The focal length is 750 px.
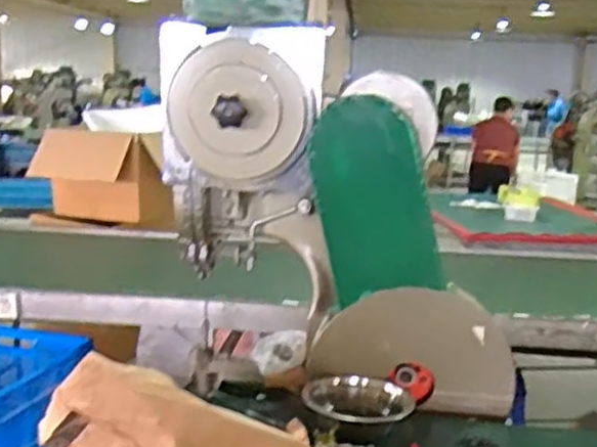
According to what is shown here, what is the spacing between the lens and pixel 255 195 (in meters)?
1.707

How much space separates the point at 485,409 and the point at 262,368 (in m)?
0.524

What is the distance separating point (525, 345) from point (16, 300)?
1775mm

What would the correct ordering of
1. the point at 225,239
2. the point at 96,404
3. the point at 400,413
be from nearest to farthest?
the point at 96,404 → the point at 400,413 → the point at 225,239

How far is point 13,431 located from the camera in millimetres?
2358

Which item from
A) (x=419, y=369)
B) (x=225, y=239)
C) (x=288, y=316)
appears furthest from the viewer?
(x=288, y=316)

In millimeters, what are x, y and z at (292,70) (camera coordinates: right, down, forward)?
(-12, -307, 1511)

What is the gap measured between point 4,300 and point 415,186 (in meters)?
1.755

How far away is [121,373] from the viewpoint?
1.025m

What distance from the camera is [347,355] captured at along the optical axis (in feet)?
5.234

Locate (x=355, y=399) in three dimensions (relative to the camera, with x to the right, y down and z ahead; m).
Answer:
(0.114, 0.349, 1.478)

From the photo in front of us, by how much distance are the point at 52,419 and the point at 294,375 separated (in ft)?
2.408

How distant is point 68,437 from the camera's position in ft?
3.655

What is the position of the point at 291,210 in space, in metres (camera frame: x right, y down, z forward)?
(-0.016, -0.030, 1.724)

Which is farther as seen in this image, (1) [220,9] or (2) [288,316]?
(2) [288,316]

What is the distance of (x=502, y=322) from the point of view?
2.405 m

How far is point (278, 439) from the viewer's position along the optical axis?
112.6 cm

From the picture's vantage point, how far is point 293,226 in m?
1.739

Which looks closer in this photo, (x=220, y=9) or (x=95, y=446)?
(x=95, y=446)

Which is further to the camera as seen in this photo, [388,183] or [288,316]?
[288,316]

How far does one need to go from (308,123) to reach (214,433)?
27.91 inches

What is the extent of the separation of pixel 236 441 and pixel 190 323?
5.384ft

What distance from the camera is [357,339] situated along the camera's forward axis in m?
1.578
